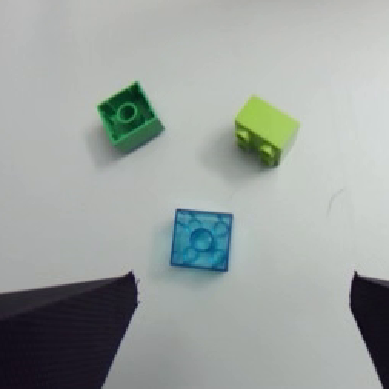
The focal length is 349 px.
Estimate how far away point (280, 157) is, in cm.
19.8
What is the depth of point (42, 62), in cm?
23.8
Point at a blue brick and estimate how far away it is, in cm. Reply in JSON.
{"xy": [200, 239], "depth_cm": 18.6}
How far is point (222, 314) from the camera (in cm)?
20.0
